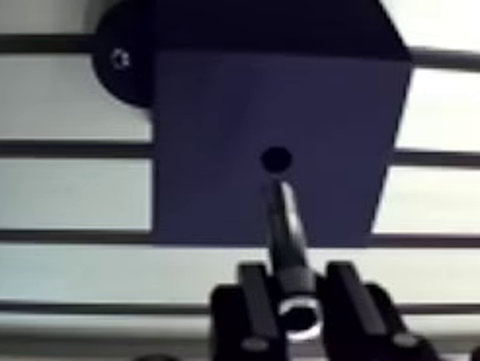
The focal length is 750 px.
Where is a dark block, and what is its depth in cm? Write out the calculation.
Pixel: (283, 67)
Endpoints: (155, 101), (402, 105)
Size in pixels = √((402 - 155)² + (105 - 101)²) = 247 px
Real size ≈ 7.3 cm
Depth = focal length × real size / size in pixels = 750 × 7.3 / 247 = 22.2 cm
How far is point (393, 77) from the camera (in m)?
0.206
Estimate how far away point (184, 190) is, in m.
0.234
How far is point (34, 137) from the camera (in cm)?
30.6
